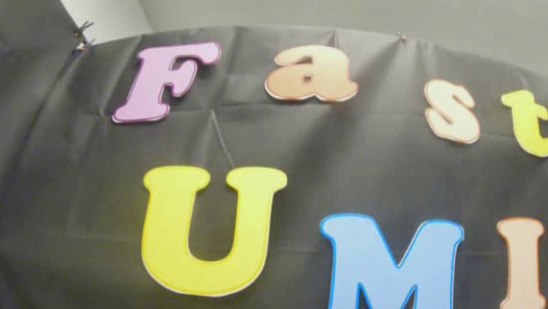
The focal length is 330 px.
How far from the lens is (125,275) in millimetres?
664

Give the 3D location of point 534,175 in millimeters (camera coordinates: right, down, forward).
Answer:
(756, 8, 725)

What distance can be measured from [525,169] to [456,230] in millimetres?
342

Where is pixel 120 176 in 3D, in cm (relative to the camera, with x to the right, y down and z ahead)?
(-40.4, 3.9, 78.5)

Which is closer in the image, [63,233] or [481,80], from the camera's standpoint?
[63,233]

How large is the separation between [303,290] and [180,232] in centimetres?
32.0

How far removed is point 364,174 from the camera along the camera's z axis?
75.1cm

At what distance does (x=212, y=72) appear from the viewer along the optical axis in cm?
90.8

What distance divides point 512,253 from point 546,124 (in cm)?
53.8

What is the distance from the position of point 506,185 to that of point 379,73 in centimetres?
50.5

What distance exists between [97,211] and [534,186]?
3.991 feet

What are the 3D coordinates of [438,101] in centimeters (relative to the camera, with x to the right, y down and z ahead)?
(45.4, -19.9, 83.4)

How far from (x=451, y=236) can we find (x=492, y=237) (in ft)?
0.427

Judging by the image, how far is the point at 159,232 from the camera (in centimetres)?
70.7

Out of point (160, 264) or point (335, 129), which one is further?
point (335, 129)

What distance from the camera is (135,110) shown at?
34.50 inches

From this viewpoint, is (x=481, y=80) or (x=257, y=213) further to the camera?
(x=481, y=80)

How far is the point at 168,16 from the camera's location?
6.832 feet

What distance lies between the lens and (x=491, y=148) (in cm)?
76.0

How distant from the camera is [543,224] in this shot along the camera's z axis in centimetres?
66.2

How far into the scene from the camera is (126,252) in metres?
0.690
